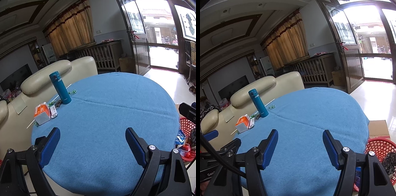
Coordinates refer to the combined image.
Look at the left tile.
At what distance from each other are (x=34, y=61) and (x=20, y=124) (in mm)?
3868

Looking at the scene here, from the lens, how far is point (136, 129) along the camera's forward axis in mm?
300

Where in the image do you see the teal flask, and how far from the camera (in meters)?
(60,88), 0.499 meters

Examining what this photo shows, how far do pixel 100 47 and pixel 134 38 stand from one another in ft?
2.835

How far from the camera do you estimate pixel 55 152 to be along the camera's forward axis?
284 mm

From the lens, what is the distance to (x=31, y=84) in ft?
1.761

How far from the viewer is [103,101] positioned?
484mm

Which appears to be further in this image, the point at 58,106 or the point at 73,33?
the point at 73,33

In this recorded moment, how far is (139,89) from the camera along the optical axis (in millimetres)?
499

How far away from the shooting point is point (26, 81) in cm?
54.0

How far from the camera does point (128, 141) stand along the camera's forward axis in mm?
93

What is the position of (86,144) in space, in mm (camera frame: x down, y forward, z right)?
(165, 297, -39)

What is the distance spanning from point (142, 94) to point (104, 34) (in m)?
2.502

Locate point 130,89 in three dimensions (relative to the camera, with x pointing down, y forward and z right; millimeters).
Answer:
(-55, 524, 191)

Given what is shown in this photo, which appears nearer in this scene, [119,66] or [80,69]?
[80,69]

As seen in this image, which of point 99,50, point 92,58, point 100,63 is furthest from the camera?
point 100,63

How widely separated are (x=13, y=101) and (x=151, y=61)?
2.964 meters

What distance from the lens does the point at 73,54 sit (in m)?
2.596

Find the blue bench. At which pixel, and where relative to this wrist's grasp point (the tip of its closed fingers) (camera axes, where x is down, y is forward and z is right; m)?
(114,108), offset (0.006, 0.292, 0.087)
